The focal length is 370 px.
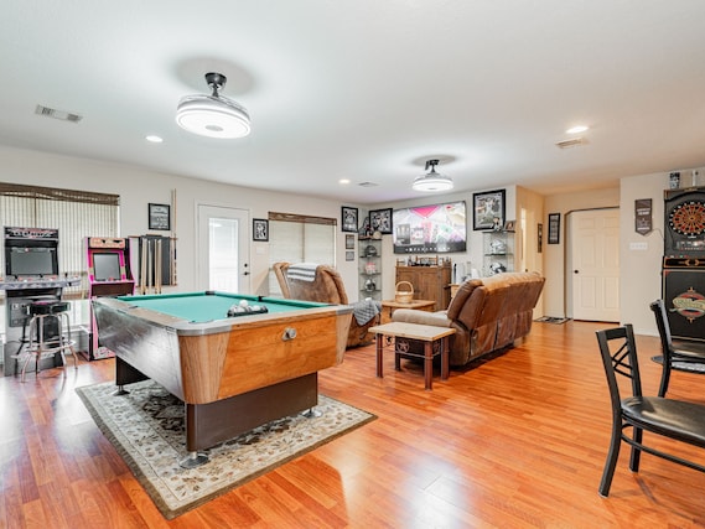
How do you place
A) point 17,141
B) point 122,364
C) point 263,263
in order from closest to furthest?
point 122,364 → point 17,141 → point 263,263

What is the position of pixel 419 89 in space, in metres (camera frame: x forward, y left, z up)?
(2.77, -0.49, 1.30)

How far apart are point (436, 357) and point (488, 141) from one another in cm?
240

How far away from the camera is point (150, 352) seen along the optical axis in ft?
7.01

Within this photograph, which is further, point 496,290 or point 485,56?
point 496,290

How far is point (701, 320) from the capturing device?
5.08 metres

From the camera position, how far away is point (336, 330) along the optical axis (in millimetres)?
2568

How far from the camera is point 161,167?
193 inches

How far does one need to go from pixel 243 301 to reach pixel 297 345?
43.2 inches

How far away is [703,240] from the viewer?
5302 mm

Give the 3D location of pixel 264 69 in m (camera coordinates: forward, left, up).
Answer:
(2.44, 0.59, 1.30)

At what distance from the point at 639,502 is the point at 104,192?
581 centimetres

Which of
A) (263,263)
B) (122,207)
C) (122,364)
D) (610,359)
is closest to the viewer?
(610,359)

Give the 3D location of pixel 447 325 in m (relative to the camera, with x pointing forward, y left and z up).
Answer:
(3.79, -0.96, -0.62)

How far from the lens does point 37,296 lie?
12.6 feet

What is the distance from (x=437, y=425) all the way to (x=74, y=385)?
129 inches

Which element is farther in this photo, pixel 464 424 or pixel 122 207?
pixel 122 207

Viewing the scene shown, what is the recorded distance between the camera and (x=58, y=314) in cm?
373

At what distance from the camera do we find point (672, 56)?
2354 mm

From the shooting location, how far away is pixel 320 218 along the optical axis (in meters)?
7.62

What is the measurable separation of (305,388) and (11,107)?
3.29 meters

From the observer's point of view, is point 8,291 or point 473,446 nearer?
point 473,446

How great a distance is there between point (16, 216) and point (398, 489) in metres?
4.88
